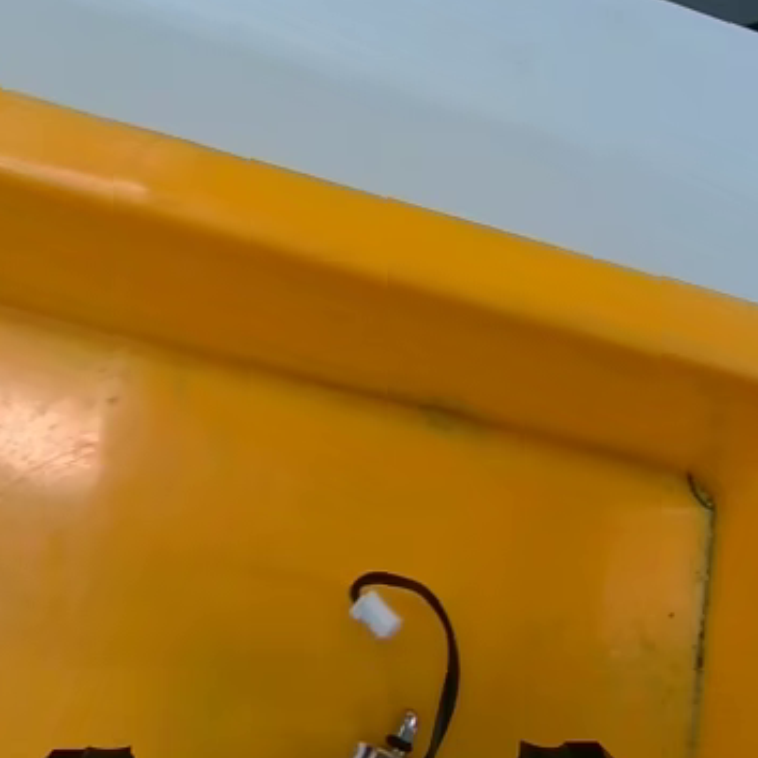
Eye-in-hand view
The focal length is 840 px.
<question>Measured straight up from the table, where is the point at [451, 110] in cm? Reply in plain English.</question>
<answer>Relative to the table, the height of the point at [451, 110] is 0.0 centimeters.</answer>
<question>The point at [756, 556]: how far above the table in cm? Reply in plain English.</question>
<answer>The point at [756, 556] is 1.8 centimeters above the table.</answer>
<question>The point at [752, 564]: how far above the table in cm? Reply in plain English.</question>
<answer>Measured up from the table, the point at [752, 564] is at 1.6 centimeters.</answer>
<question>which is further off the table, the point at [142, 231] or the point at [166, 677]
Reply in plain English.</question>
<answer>The one that's higher is the point at [142, 231].</answer>
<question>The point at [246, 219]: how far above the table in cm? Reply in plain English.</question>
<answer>Measured up from the table, the point at [246, 219] is at 6.8 centimeters.</answer>
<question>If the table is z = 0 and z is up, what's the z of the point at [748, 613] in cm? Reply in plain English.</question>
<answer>Relative to the table, the height of the point at [748, 613] is 1.6 centimeters.</answer>
